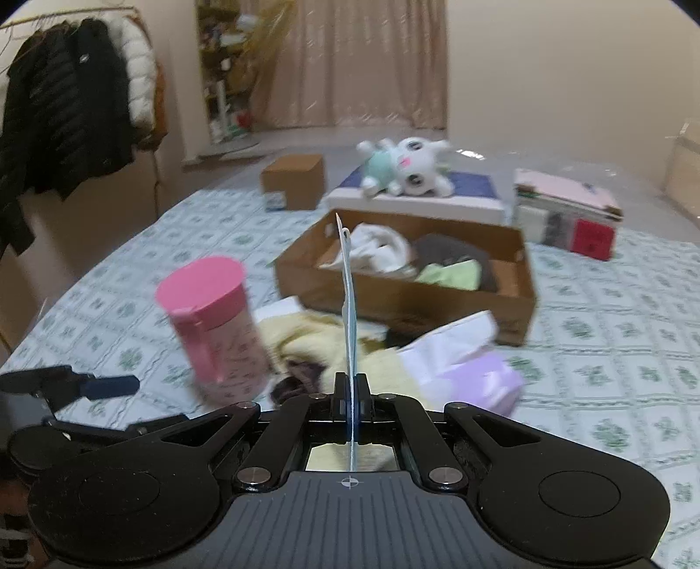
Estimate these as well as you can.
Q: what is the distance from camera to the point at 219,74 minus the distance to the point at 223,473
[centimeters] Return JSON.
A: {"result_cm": 135.7}
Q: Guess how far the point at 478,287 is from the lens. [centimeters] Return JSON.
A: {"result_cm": 41.2}
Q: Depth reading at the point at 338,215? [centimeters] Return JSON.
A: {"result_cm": 57.8}
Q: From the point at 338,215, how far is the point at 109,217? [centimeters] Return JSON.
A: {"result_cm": 137.4}
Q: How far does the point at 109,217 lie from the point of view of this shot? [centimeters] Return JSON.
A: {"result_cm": 125.7}
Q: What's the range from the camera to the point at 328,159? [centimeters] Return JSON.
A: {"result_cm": 113.0}
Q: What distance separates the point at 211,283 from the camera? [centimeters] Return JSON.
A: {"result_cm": 27.9}
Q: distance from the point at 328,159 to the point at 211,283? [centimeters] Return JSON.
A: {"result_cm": 99.4}
